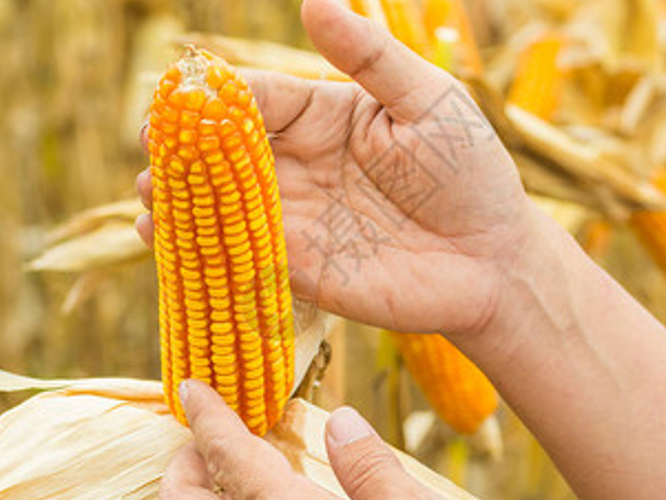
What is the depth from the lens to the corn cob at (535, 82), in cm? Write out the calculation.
Opposite edges: (554, 34), (528, 112)
Real size across the view ≈ 18.4 cm
Size in the image = √((554 − 528)² + (112 − 34)²) = 82 px
Focal length ≈ 980 px
Depth = focal length × real size / size in the image = 980 × 18.4 / 82 = 219.9 cm
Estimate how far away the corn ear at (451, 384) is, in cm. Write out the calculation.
Opposite edges: (393, 334), (477, 432)
Real size across the view ≈ 20.1 cm
Size in the image = √((477 − 393)² + (432 − 334)²) = 129 px
Depth = focal length × real size / size in the image = 980 × 20.1 / 129 = 152.7 cm
